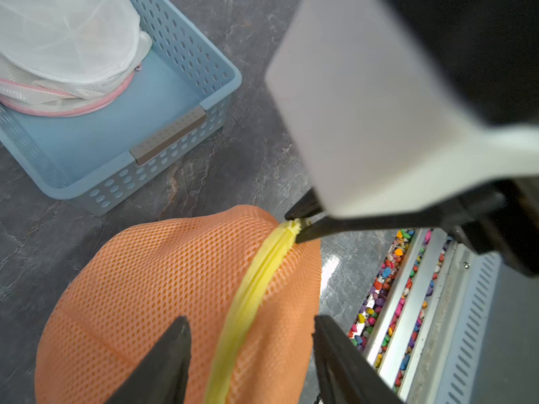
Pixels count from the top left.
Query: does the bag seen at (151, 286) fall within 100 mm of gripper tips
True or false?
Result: True.
